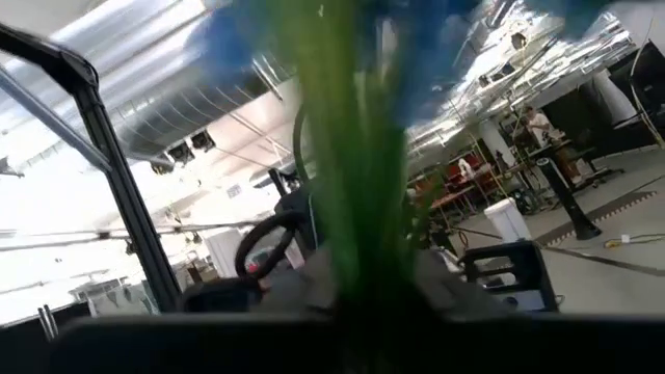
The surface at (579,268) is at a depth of 3.03 m.
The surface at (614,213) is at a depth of 3.65 m.
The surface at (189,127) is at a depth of 2.52 m.
